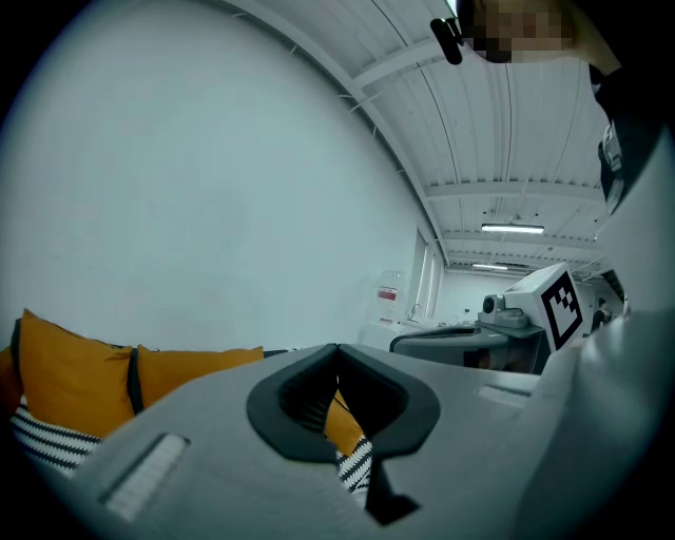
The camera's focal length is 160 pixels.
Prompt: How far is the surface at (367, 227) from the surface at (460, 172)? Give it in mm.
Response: approximately 1711 mm

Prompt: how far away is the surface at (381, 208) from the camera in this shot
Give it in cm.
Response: approximately 155 cm

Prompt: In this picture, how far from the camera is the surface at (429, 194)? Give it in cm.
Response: approximately 214 cm

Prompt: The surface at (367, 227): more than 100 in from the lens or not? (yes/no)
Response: no

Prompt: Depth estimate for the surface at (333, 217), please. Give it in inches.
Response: approximately 43 in

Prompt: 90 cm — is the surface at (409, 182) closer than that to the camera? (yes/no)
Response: no

